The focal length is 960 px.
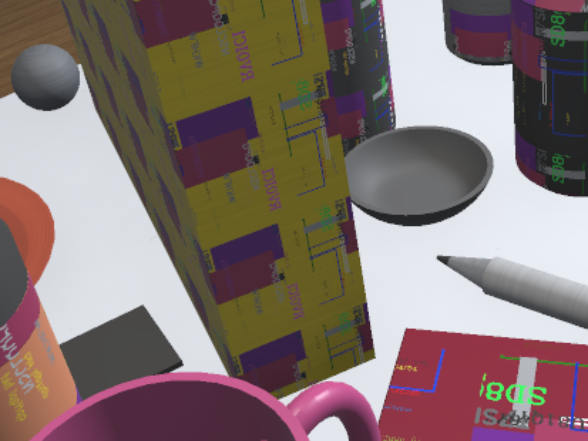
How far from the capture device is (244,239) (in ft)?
1.145

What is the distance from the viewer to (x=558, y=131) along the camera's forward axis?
0.448 meters

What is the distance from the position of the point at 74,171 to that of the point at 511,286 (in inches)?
10.94

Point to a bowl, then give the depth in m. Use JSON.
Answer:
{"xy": [417, 174], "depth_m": 0.503}

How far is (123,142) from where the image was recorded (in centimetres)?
50.7

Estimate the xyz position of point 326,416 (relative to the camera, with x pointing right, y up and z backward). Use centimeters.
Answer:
(0.9, -5.5, -27.0)

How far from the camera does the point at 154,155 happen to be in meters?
0.384

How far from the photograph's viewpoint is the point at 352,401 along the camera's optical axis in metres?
0.278

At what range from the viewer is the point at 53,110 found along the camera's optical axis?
0.626 metres

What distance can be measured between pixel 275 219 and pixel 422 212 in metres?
0.119

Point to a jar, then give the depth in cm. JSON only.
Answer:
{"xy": [585, 51], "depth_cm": 41.7}

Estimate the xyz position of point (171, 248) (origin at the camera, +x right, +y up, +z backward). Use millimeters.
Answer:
(-58, -13, -457)

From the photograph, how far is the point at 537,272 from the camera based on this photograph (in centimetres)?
40.9

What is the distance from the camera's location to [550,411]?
0.337 metres

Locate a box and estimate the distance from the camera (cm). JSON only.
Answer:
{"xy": [214, 87], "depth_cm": 31.2}
